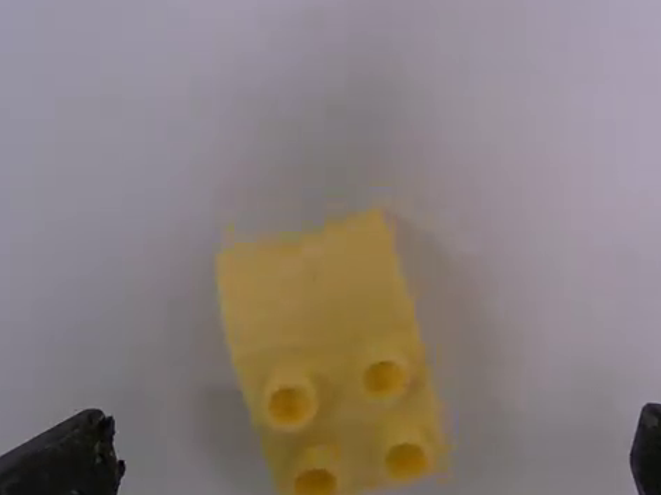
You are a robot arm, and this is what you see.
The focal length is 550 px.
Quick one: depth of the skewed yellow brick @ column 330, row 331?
8.7 cm
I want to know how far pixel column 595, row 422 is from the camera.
11.8 cm
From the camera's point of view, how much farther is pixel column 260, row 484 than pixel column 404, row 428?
2.8 cm
